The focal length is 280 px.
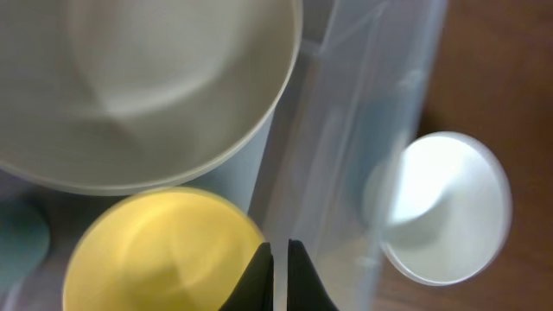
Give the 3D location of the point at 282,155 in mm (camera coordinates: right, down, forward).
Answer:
(8, 1, 248)

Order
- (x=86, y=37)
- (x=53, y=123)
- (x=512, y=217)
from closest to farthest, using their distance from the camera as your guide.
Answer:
(x=53, y=123), (x=86, y=37), (x=512, y=217)

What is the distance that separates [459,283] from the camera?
0.907ft

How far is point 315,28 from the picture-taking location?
259mm

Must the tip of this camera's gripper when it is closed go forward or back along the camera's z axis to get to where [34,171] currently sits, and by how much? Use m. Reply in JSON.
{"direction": "forward", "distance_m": 0.047}

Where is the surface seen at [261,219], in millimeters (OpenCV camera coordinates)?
(-11, 56, 242)

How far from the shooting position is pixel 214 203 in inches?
7.08

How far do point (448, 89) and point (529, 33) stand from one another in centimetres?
12.6

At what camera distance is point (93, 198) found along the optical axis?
21.6 cm

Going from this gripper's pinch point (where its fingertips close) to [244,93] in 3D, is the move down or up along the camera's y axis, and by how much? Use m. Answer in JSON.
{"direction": "up", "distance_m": 0.076}

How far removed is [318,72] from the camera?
259mm

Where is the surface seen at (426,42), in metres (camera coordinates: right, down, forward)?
(0.155, -0.114, 0.283)

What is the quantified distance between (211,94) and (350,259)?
0.189 metres

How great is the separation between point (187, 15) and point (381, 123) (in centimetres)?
19.4

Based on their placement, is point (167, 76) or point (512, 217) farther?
point (512, 217)

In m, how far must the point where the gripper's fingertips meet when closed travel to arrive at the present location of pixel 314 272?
0.026

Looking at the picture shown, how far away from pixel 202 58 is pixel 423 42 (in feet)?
0.731

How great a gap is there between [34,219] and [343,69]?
0.274 m

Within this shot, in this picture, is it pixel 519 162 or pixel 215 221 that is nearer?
pixel 215 221

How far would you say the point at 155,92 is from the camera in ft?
0.655

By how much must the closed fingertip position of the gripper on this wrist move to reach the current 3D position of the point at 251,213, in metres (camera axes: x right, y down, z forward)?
(-0.019, 0.016, 0.146)

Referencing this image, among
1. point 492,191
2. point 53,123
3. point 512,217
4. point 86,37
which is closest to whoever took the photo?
point 53,123

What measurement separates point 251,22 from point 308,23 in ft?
0.255

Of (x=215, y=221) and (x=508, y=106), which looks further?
(x=508, y=106)

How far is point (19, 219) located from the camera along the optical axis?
0.582 feet

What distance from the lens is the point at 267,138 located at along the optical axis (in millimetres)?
246

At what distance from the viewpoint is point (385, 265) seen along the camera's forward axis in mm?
263
